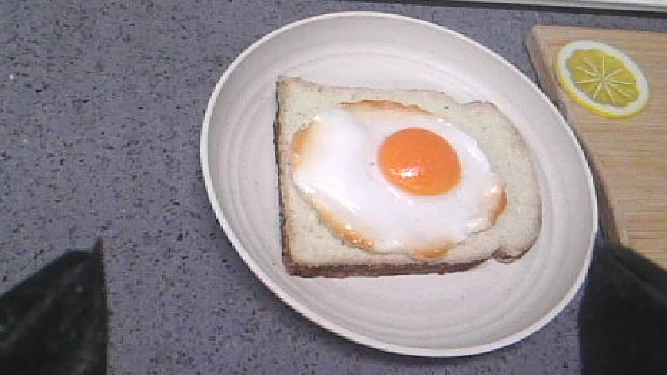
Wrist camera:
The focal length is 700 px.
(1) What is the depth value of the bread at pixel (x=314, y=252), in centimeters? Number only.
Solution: 31.0
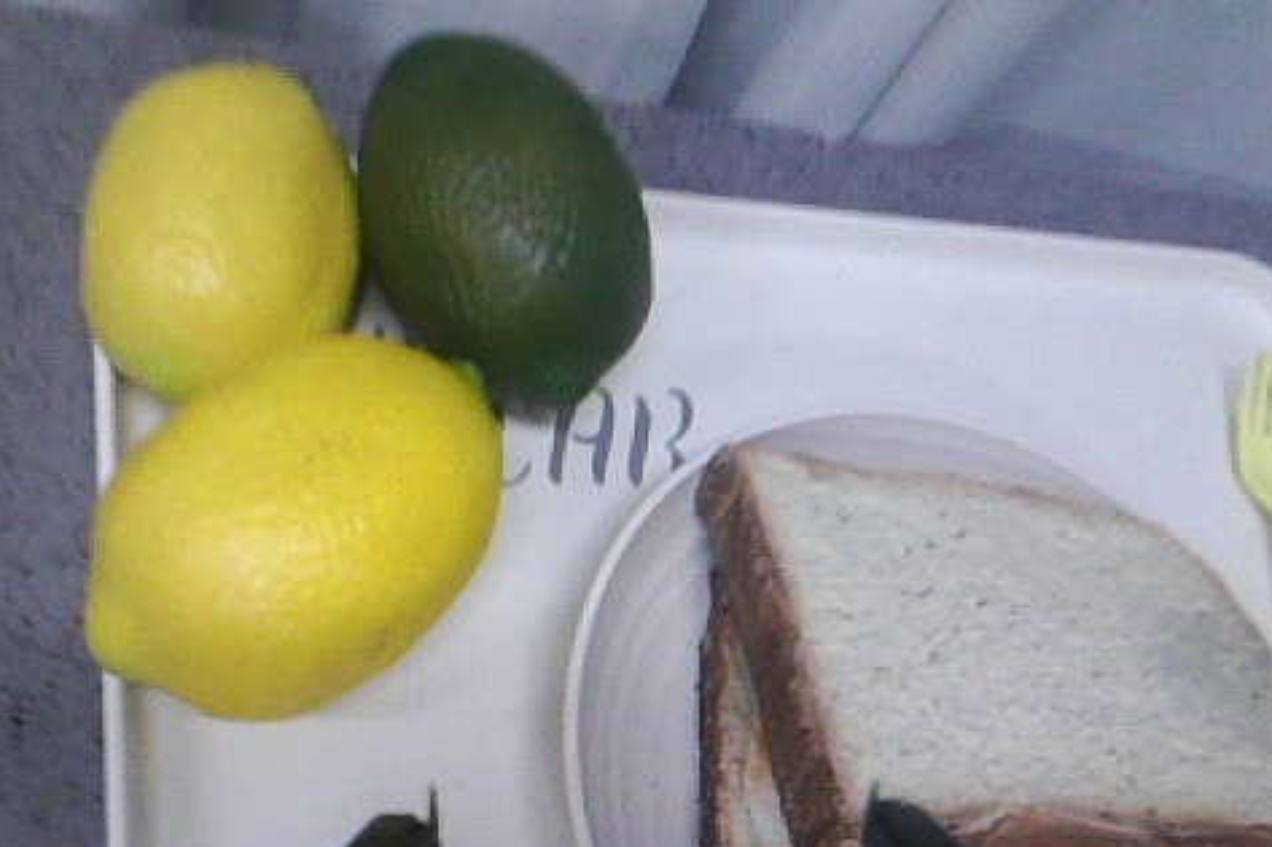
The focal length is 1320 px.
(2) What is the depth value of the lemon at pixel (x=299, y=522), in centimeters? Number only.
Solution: 23.6
